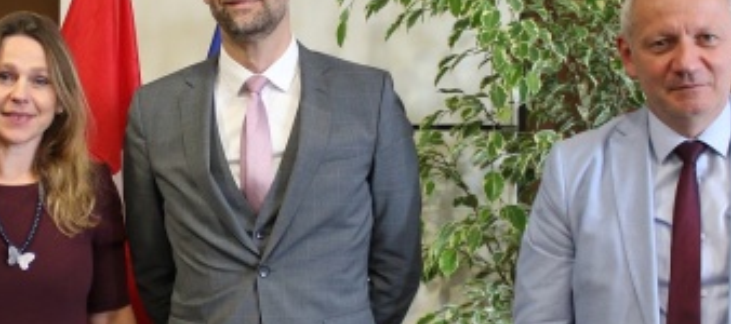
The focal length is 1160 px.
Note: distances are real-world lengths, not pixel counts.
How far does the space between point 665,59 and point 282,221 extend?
68cm

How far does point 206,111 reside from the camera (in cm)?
213

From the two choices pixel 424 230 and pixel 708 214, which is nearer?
pixel 708 214

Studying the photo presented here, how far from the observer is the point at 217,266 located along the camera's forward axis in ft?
6.75

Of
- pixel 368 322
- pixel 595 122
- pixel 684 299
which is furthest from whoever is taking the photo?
pixel 595 122

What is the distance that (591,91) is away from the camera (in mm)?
2862

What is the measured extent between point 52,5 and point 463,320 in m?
1.82

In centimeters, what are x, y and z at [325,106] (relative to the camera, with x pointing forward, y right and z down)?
(214, -7, -10)

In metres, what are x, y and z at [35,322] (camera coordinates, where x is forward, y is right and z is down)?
(2.03, -0.59, 0.29)

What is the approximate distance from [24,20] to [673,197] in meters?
1.21

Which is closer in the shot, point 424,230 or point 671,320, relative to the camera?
point 671,320

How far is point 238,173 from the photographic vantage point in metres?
2.13

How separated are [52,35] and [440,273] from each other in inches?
44.8

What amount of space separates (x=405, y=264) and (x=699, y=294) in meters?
0.59

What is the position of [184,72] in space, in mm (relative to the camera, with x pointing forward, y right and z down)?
(2232, -350, -174)

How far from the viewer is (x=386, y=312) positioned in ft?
7.46

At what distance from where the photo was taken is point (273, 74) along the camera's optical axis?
2.19 m

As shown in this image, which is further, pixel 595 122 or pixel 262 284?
pixel 595 122

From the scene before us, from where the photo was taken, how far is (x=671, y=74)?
6.01 ft

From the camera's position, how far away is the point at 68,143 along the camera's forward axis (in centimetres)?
218

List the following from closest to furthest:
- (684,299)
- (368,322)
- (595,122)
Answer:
(684,299) → (368,322) → (595,122)

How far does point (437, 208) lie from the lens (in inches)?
122

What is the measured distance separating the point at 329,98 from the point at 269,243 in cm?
31
